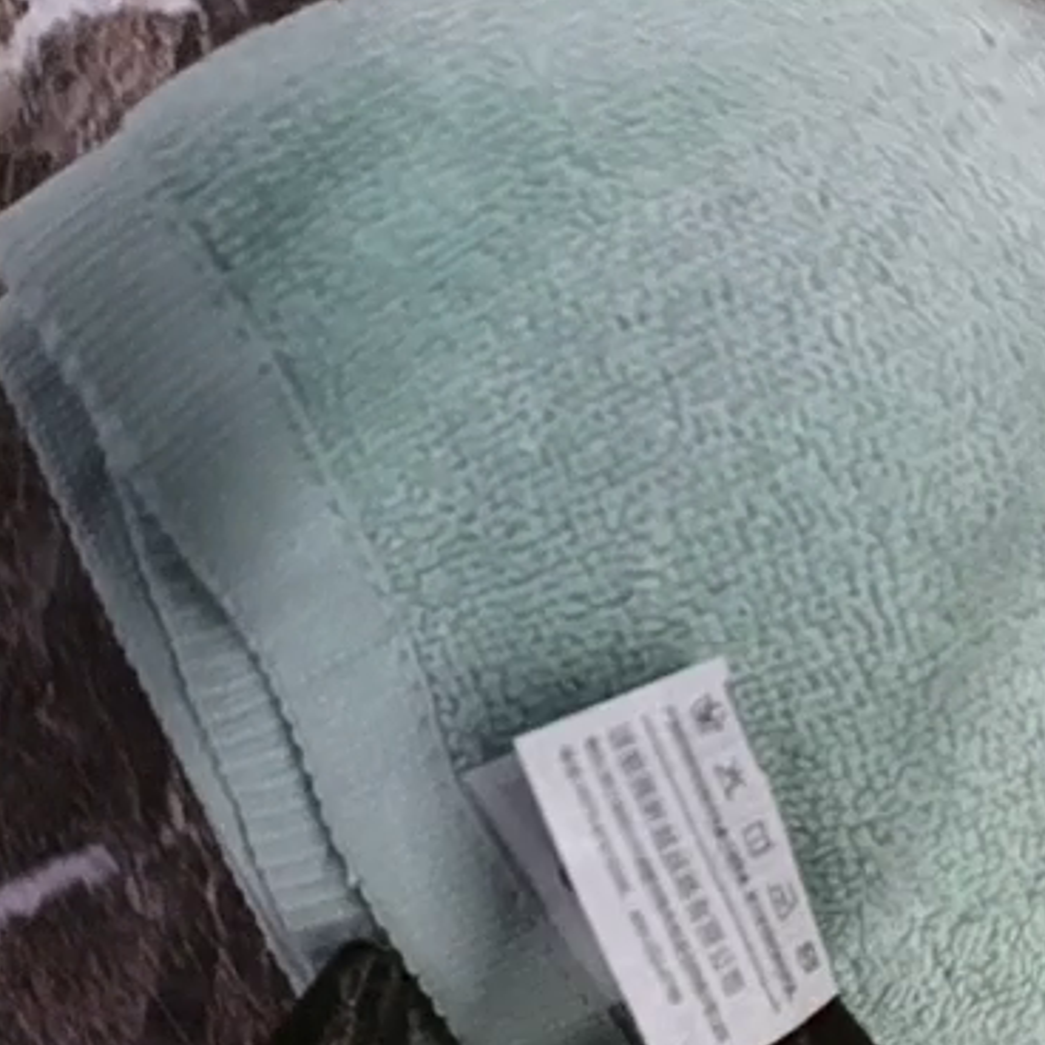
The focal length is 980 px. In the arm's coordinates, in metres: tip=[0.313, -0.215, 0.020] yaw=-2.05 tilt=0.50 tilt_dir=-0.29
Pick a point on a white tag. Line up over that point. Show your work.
White tag: pixel (651, 785)
Where the gripper would land: (564, 979)
Gap right in the picture ≈ 0.009 m
Gap up in the picture ≈ 0.027 m
Picture right, in the arm's axes = (cos(yaw), sin(yaw)) = (cos(-2.05), sin(-2.05)) = (-0.461, -0.887)
Picture up, in the arm's axes = (-sin(yaw), cos(yaw)) = (0.887, -0.461)
Move = gap right * picture right + gap up * picture up = 0.009 * (-0.461, -0.887) + 0.027 * (0.887, -0.461) = (0.020, -0.020) m
Target = tip + move = (0.313, -0.215) + (0.020, -0.020) = (0.333, -0.235) m
Length of the move = sqrt(0.020^2 + (-0.020)^2) = 0.028 m
Lined up before moving (within 0.02 m)? 0.028 >= 0.02, so no
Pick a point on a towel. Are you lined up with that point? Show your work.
Towel: pixel (699, 274)
Where the gripper would land: (564, 979)
Gap right in the picture ≈ 0.015 m
Gap up in the picture ≈ 0.071 m
Picture right, in the arm's axes = (cos(yaw), sin(yaw)) = (cos(-2.05), sin(-2.05)) = (-0.461, -0.887)
Picture up, in the arm's axes = (-sin(yaw), cos(yaw)) = (0.887, -0.461)
Move = gap right * picture right + gap up * picture up = 0.015 * (-0.461, -0.887) + 0.071 * (0.887, -0.461) = (0.056, -0.046) m
Target = tip + move = (0.313, -0.215) + (0.056, -0.046) = (0.369, -0.261) m
Length of the move = sqrt(0.056^2 + (-0.046)^2) = 0.072 m
Lined up (within 0.02 m)? 0.072 >= 0.02, so no
